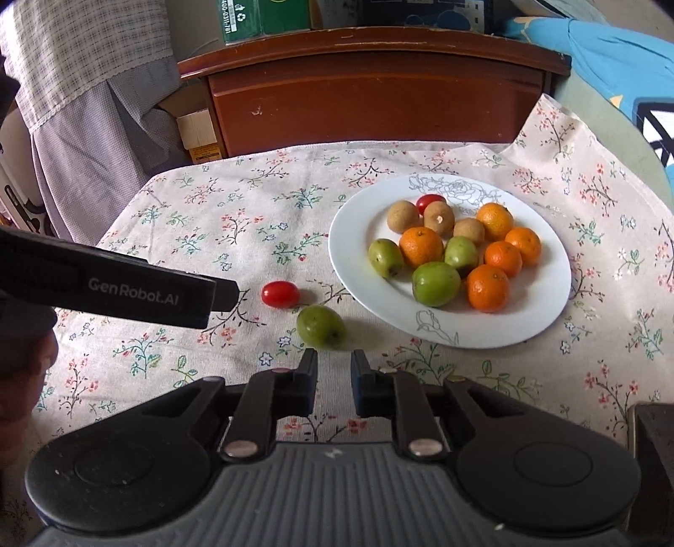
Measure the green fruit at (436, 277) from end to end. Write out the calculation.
Real size: about 2.9 cm
Edge pixels: (436, 261), (436, 306)
Size in the image = 306 - 261 = 45 px
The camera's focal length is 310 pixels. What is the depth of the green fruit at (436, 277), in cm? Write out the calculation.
Depth = focal length * real size / size in the image = 310 * 2.9 / 45 = 20.0 cm
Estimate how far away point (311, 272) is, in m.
0.245
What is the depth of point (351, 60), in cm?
29.2
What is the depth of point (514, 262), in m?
0.194
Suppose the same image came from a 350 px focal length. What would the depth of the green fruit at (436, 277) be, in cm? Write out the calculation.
Depth = focal length * real size / size in the image = 350 * 2.9 / 45 = 22.6 cm
